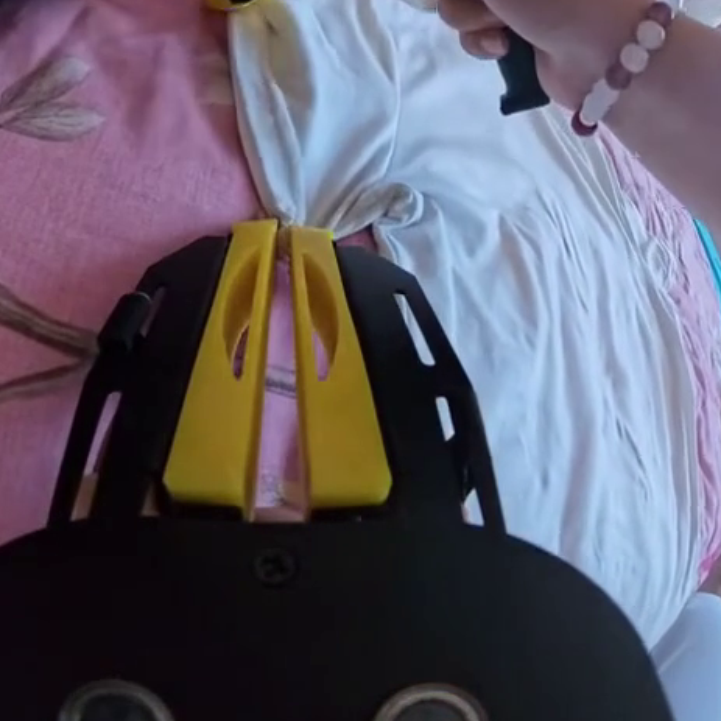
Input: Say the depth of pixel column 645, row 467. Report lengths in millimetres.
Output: 370 mm
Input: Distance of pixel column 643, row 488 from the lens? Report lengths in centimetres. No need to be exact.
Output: 36 cm
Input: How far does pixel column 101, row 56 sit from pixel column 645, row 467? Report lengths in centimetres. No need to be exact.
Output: 50 cm
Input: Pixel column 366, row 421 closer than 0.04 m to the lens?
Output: No
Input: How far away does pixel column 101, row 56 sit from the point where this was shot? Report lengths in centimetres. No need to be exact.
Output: 13 cm
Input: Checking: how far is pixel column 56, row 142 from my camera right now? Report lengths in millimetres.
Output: 117 mm
